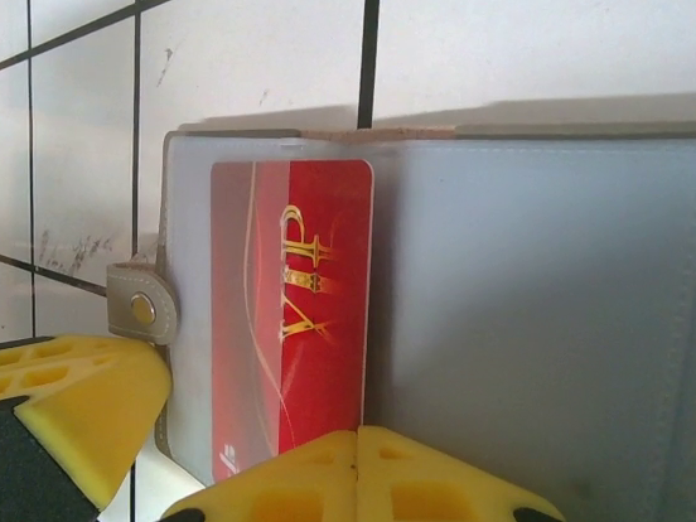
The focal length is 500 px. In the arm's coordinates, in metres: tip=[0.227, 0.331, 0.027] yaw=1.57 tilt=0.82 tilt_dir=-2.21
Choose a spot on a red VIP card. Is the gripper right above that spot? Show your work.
Red VIP card: pixel (291, 222)
Going straight down, the gripper lands at: (406, 434)
Error right in the picture ≈ -0.012 m
Error up in the picture ≈ 0.044 m
Picture right, in the arm's axes = (cos(yaw), sin(yaw)) = (cos(1.57), sin(1.57)) = (0.001, 1.000)
Picture up, in the arm's axes = (-sin(yaw), cos(yaw)) = (-1.000, 0.001)
Move = error right · picture right + error up · picture up = -0.012 · (0.001, 1.000) + 0.044 · (-1.000, 0.001) = (-0.044, -0.012) m
New position = tip + move = (0.227, 0.331) + (-0.044, -0.012) = (0.183, 0.319) m
Length of the move = √((-0.044)² + (-0.012)²) = 0.046 m
Lined up (within 0.02 m)? 0.046 ≥ 0.02, so no
